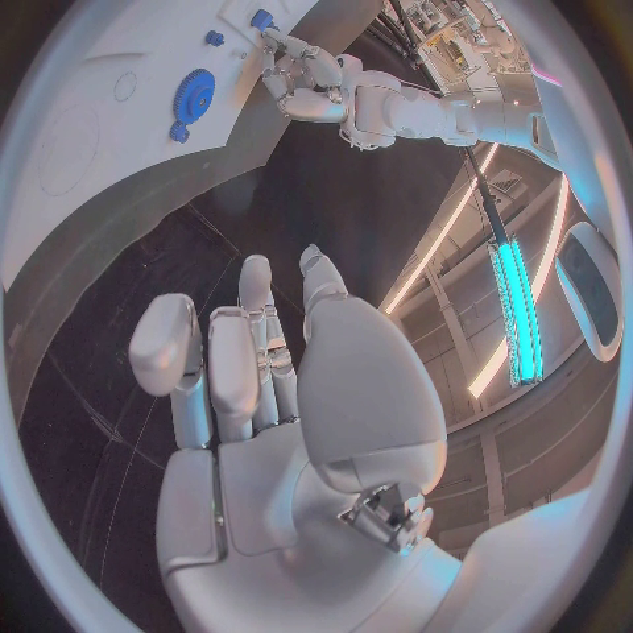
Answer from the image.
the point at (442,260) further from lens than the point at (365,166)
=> Yes
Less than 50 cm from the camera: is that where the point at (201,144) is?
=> Yes
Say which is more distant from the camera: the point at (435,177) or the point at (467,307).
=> The point at (467,307)
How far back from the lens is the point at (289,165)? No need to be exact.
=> About 84 cm
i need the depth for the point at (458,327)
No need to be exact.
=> About 183 cm
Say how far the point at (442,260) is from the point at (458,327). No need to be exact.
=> About 174 cm
